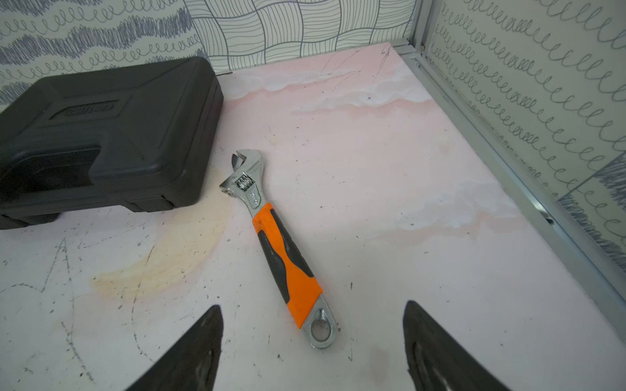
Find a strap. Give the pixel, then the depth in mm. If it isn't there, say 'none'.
none
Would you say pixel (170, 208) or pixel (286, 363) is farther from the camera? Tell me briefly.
pixel (170, 208)
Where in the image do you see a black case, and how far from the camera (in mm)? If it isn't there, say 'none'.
(101, 129), 212 millimeters
